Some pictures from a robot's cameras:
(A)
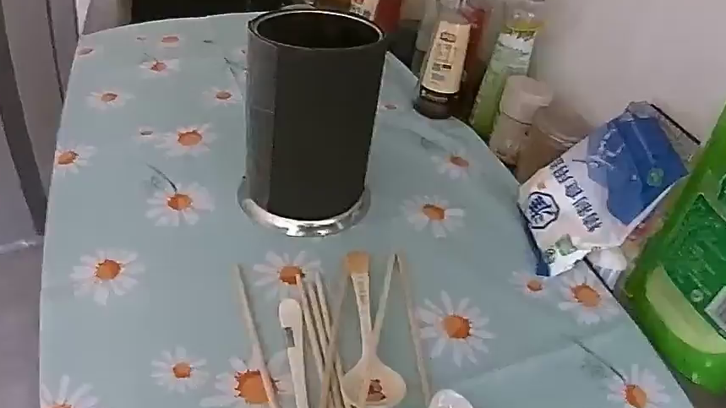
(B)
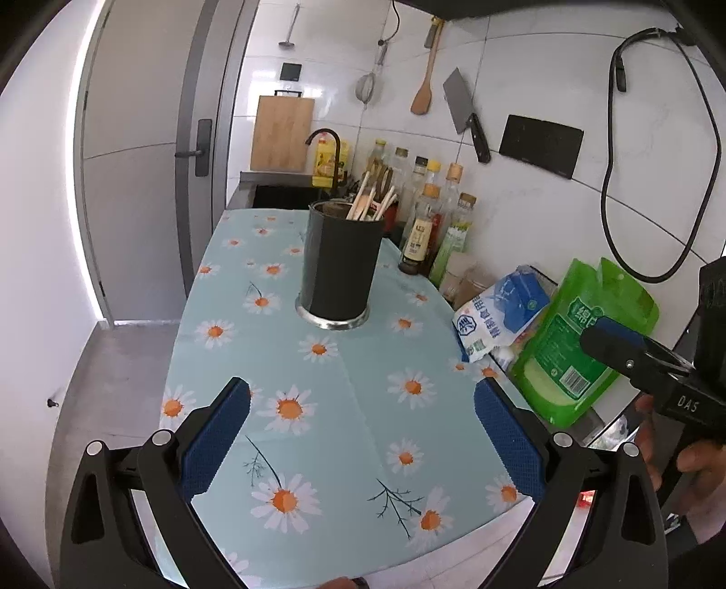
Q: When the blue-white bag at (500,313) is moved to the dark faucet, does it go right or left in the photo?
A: Left
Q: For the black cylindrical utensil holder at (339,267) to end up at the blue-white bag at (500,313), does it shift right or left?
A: Right
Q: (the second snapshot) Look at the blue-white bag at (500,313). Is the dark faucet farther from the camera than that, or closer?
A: Farther
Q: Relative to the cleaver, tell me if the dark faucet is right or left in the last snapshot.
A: Left
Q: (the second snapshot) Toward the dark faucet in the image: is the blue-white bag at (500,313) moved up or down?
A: Up
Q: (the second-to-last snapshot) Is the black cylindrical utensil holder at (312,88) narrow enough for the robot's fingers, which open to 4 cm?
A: No
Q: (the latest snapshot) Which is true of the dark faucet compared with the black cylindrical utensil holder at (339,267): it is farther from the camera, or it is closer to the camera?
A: Farther
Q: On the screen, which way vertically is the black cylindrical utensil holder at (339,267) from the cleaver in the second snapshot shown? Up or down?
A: Down
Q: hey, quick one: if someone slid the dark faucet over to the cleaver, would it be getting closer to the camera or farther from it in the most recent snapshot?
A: Closer
